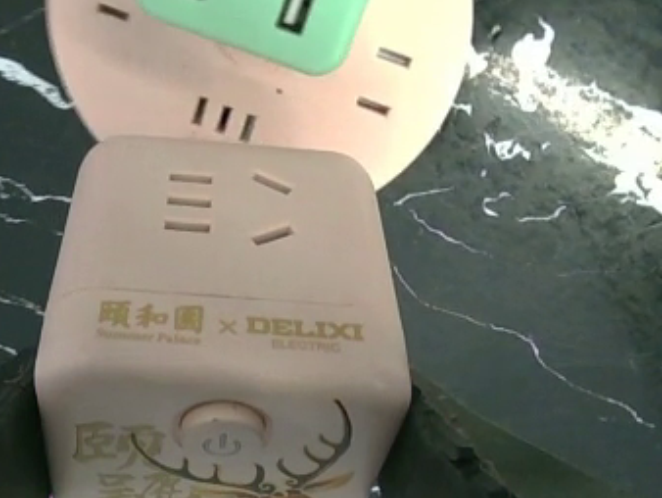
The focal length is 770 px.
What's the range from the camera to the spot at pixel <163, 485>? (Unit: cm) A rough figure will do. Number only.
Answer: 12
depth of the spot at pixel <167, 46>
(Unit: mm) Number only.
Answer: 180
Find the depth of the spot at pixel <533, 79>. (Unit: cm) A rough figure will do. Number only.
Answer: 21
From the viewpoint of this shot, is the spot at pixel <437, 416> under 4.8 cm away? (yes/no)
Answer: No
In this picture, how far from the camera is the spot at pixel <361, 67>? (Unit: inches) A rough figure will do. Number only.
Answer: 7
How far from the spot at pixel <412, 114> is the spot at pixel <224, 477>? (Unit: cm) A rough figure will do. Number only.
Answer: 10
